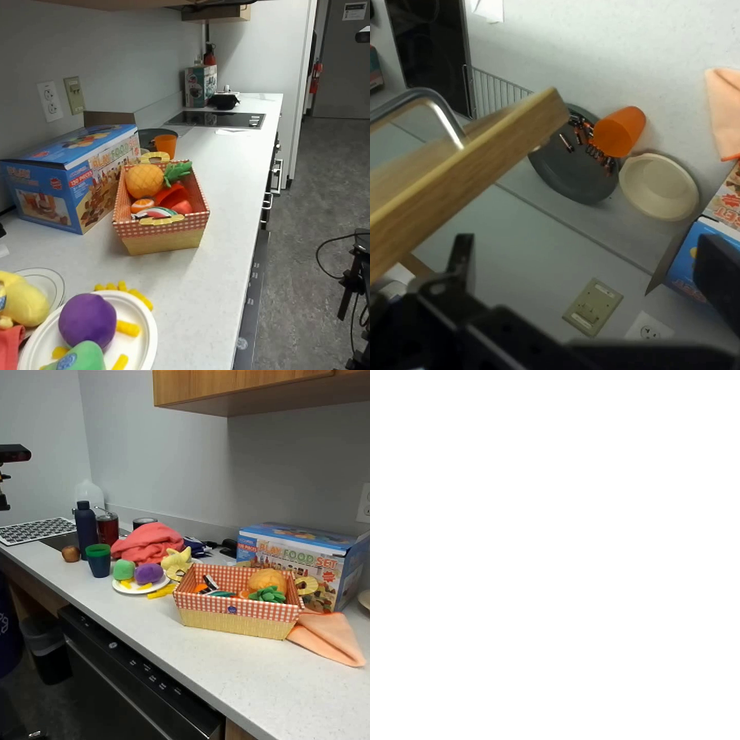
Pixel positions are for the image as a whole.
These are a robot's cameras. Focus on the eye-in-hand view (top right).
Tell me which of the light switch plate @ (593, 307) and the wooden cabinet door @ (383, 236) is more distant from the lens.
I think the light switch plate.
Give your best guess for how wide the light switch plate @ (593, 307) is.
2.9 inches wide.
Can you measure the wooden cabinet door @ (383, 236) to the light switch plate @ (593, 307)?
Just about 28.8 inches.
